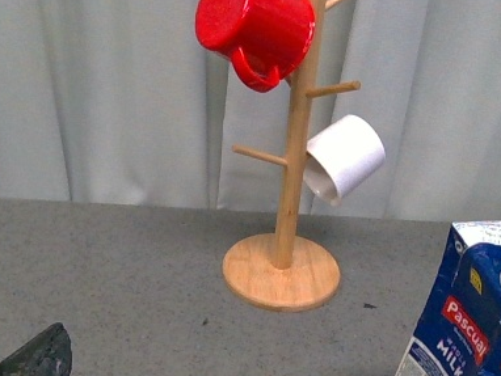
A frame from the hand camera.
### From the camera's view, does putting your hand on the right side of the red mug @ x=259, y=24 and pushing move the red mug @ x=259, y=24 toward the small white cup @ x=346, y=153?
No.

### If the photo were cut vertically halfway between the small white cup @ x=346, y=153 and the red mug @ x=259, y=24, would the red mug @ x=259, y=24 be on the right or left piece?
Left.

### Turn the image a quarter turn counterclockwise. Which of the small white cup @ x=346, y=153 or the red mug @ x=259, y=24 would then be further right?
The small white cup.

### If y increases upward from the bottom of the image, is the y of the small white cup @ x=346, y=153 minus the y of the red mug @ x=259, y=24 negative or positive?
Negative.

